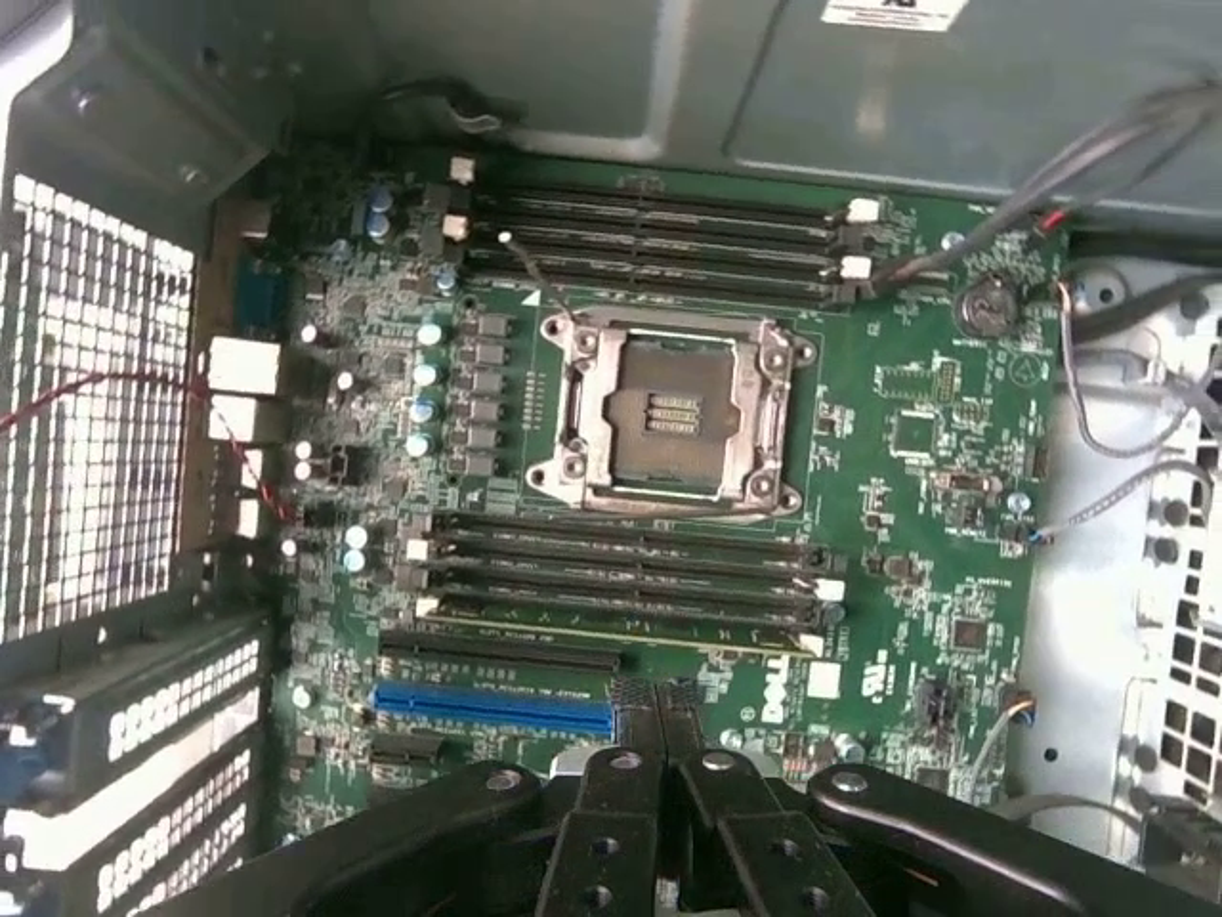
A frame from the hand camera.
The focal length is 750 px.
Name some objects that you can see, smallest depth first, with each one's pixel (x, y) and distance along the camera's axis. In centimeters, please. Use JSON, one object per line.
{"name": "black PCIe slot", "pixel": [396, 642], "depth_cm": 27.9}
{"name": "blue PCIe slot", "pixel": [394, 698], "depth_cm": 28.1}
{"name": "black PCIe slot", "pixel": [665, 207], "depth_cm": 28.2}
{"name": "black PCIe slot", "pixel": [703, 264], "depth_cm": 28.2}
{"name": "black PCIe slot", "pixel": [503, 270], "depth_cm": 28.3}
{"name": "black RAM slot", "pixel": [386, 747], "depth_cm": 28.3}
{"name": "black PCIe slot", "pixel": [524, 226], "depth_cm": 28.3}
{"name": "metal CPU socket", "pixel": [659, 411], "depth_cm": 28.5}
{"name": "black PCIe slot", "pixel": [589, 585], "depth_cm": 28.5}
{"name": "green motherboard", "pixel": [571, 430], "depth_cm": 28.5}
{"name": "black PCIe slot", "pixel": [463, 545], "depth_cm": 28.5}
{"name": "gray cable", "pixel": [1133, 484], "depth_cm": 28.7}
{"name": "gray cable", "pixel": [1018, 809], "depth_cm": 29.4}

